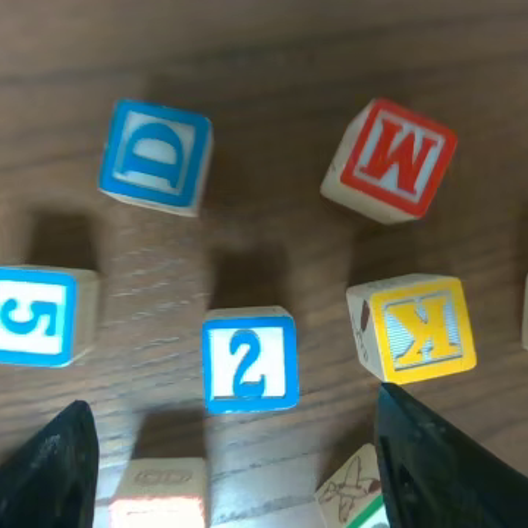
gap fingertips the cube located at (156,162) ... 89 mm.
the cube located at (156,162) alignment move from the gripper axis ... 21 mm left and 37 mm up.
